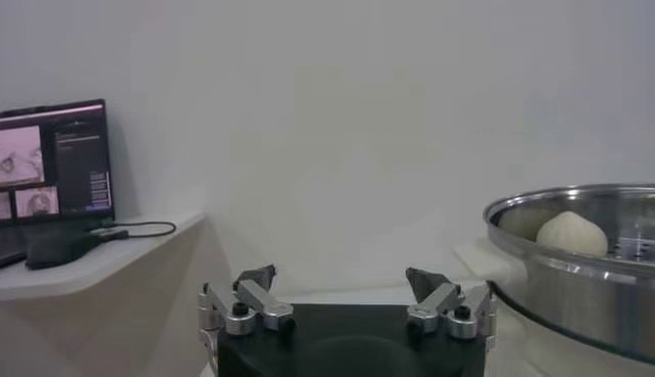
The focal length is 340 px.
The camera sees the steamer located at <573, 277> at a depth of 26cm.
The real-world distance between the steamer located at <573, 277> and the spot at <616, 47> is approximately 58cm.
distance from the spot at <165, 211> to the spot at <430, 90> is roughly 62cm
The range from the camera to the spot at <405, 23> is 64cm.
